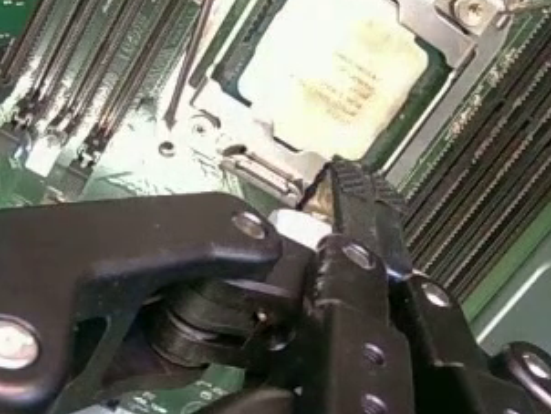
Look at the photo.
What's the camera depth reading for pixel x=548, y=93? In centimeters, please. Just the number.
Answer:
21.3
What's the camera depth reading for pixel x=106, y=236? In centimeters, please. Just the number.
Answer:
9.3
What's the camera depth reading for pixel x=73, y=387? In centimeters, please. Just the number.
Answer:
9.2
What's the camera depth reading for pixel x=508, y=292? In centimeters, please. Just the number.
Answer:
23.8
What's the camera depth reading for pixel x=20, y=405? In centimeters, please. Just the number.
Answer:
6.5
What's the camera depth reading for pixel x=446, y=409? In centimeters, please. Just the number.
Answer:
9.6
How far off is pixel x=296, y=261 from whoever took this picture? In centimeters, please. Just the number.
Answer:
12.2
